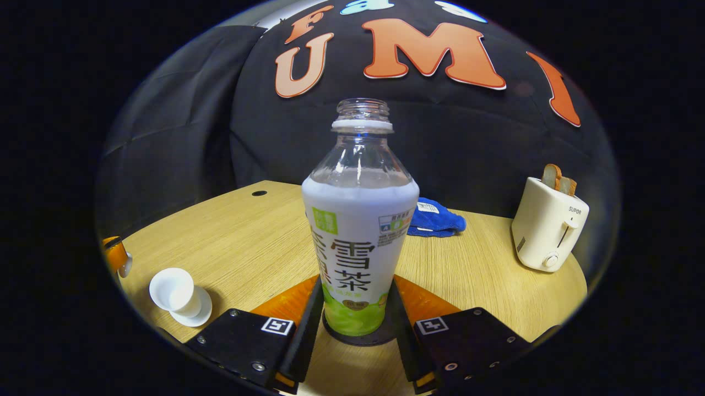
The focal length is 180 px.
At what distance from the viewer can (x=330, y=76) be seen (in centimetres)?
36.8

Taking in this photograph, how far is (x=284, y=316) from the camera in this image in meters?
0.074

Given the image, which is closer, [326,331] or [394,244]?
[394,244]

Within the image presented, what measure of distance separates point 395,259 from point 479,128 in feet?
1.247

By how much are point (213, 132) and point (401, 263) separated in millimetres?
910

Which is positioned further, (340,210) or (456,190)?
(456,190)

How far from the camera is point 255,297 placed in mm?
159

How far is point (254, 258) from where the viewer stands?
23.0cm

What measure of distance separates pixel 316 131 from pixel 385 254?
0.484 metres

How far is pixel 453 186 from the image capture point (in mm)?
370

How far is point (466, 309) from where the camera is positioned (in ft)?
0.472

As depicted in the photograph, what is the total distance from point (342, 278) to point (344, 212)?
4.3 centimetres

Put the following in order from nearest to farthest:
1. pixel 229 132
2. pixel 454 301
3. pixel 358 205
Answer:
pixel 358 205, pixel 454 301, pixel 229 132

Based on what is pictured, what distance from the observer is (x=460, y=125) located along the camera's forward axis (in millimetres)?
294

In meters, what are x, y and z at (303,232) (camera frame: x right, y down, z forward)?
(-0.093, 0.064, 0.313)

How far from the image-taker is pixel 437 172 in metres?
0.373

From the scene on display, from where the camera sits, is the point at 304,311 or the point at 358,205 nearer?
the point at 358,205

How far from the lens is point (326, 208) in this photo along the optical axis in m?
0.066

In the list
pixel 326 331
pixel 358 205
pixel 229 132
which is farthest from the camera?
pixel 229 132

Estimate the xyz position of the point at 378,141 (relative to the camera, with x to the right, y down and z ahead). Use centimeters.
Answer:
(1.1, -3.2, 7.7)

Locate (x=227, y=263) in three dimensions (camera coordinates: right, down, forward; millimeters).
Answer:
(-198, 108, 207)

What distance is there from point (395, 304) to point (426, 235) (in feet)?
0.796

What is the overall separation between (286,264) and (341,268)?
0.187 metres
